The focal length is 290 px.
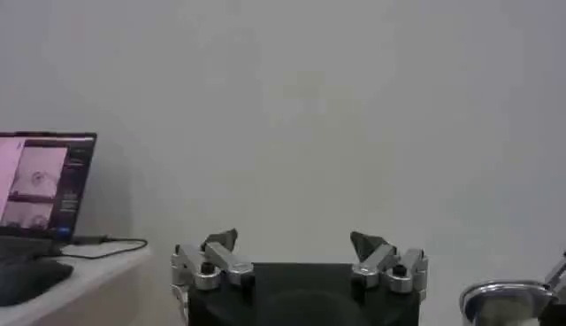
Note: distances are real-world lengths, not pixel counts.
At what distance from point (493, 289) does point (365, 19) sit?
0.554 meters

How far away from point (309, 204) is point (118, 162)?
1.737 feet

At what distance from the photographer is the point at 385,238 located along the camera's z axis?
653mm

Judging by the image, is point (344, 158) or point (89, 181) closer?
point (344, 158)

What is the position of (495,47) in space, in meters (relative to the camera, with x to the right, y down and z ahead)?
(0.431, -0.233, 0.582)

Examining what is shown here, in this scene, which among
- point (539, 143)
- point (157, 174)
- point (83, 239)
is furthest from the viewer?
point (157, 174)

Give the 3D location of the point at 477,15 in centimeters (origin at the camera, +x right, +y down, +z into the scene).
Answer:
(39.6, -29.9, 58.5)

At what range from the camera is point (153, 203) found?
2.538 ft

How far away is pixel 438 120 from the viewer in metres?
0.619

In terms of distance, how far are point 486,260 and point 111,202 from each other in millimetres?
927

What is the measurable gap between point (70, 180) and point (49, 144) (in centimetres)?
12.2

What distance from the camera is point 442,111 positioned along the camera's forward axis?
0.615 meters

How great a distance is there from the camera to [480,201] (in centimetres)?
60.8

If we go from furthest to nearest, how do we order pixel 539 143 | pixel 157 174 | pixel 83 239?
pixel 157 174
pixel 83 239
pixel 539 143

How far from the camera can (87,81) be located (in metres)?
0.803

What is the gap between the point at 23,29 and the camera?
837 millimetres

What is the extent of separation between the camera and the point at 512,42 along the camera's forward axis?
1.883ft

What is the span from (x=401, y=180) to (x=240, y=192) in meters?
0.375

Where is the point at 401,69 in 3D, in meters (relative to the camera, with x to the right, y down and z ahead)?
(0.259, -0.203, 0.628)

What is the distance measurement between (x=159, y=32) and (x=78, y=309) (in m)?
0.817

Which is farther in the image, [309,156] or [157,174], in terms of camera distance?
[157,174]

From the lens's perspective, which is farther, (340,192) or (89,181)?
(89,181)

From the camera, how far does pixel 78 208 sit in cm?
64.7
